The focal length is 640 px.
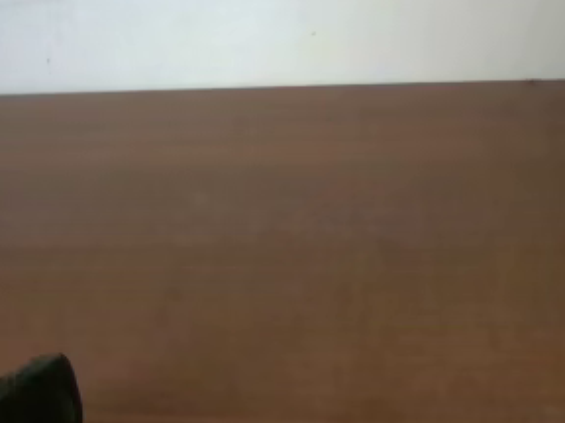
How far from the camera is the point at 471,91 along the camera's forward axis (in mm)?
579

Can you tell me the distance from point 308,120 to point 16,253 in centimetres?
24.8

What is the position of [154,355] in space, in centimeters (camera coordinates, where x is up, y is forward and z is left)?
(-7.4, 35.4, 6.4)

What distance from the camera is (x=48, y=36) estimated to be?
648 millimetres

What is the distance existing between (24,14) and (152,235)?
32.2 cm

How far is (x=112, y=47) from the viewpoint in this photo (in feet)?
2.109

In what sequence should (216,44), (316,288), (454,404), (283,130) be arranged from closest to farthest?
1. (454,404)
2. (316,288)
3. (283,130)
4. (216,44)

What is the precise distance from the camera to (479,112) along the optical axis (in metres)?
0.538

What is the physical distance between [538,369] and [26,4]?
0.563 meters

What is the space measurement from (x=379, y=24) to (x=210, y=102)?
0.176 meters

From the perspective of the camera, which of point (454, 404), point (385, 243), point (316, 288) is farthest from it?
point (385, 243)

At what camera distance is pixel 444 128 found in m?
0.522

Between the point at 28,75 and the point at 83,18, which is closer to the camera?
the point at 83,18

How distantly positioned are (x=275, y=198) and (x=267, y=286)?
9.4 centimetres

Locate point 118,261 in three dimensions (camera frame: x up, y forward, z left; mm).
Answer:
(-30, 428, 100)

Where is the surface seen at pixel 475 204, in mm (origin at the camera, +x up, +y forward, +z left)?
(4, 426, -134)

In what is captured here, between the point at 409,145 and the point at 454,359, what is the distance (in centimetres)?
22.8

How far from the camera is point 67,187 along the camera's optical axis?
51.4 centimetres

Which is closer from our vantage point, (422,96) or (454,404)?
(454,404)

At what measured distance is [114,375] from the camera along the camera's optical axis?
13.64 inches

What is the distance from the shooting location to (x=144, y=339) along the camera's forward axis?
36.5 cm

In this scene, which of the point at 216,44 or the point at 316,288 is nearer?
the point at 316,288

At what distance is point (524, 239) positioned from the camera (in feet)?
1.268
